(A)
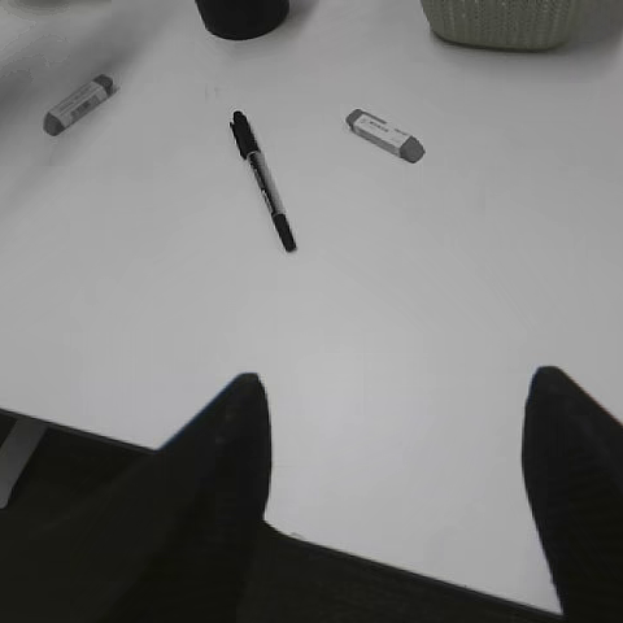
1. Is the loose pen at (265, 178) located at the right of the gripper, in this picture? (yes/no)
no
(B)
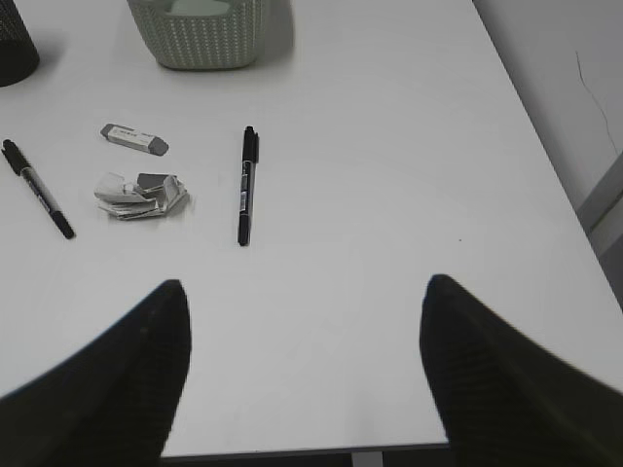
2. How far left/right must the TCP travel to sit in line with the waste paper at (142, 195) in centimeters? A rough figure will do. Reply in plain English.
The lateral move that lines the hand up with the waste paper at (142, 195) is 13 centimetres to the left.
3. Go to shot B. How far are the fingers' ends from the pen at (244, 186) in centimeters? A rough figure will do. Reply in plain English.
From the fingertips, the distance to the pen at (244, 186) comes to 32 centimetres.
